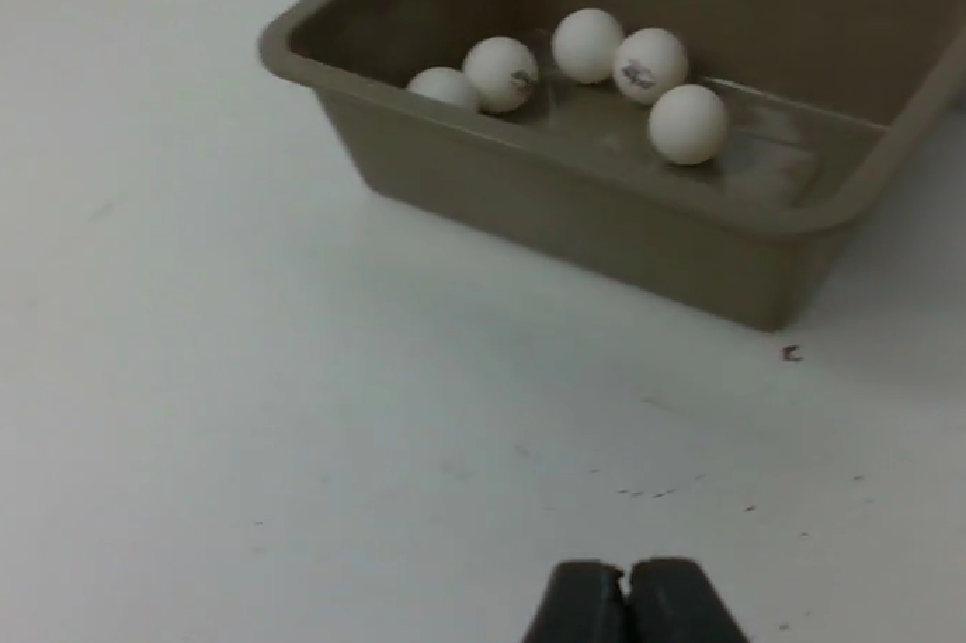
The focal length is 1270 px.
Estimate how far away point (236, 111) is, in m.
0.721
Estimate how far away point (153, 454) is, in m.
0.541
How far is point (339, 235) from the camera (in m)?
0.637
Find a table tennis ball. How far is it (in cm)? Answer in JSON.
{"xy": [501, 69], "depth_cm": 69.1}
